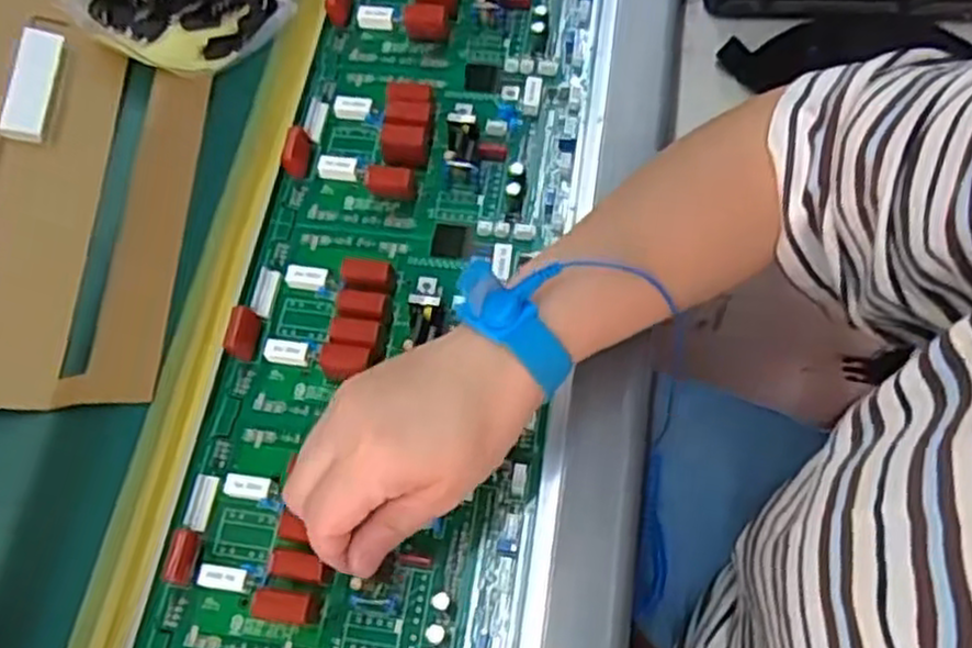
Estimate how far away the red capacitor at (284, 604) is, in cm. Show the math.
Edge pixels: (250, 602), (317, 610)
Actual span ≈ 3.2 cm
Span in pixels = sqrt((317 - 250)^2 + (610 - 602)^2) = 67 px
Focal length ≈ 800 px
Depth = focal length * actual span / span in pixels = 800 * 3.2 / 67 = 38.2 cm
